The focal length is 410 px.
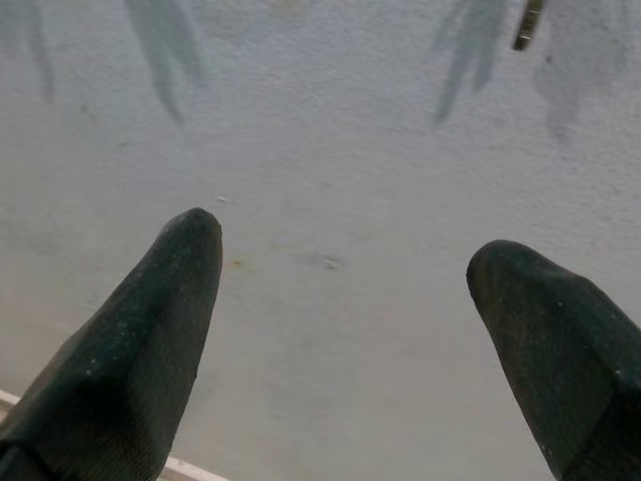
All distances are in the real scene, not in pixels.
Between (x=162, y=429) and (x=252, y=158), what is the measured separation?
0.195m

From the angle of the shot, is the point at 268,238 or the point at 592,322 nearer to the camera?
the point at 592,322

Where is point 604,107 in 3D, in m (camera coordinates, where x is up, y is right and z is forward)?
(0.054, 0.121, 0.173)

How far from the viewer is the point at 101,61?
0.767ft

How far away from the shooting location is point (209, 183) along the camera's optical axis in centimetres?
27.0

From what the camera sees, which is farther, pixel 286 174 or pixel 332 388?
pixel 332 388

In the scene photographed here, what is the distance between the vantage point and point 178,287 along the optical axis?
72 mm

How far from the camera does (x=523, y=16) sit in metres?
0.160

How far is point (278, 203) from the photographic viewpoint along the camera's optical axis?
263mm

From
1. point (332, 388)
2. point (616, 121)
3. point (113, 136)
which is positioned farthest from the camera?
point (332, 388)

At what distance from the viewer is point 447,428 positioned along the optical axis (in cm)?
36.7

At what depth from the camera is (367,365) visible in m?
0.345

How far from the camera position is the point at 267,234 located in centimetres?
28.4

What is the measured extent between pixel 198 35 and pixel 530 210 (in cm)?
19.4

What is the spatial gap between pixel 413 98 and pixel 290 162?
0.261ft

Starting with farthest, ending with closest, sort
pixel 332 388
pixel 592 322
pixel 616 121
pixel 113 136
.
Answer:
pixel 332 388 → pixel 113 136 → pixel 616 121 → pixel 592 322

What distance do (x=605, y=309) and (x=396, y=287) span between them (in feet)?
0.693

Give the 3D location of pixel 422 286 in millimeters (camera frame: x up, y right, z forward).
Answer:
(-33, 68, 270)

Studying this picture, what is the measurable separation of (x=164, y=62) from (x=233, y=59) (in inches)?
1.67

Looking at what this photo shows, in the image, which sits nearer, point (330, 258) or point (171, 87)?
point (171, 87)

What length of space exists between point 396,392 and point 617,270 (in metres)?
0.204

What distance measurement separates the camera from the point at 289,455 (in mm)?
525

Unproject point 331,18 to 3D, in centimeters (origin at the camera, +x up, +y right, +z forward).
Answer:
(9.8, 0.5, 18.4)
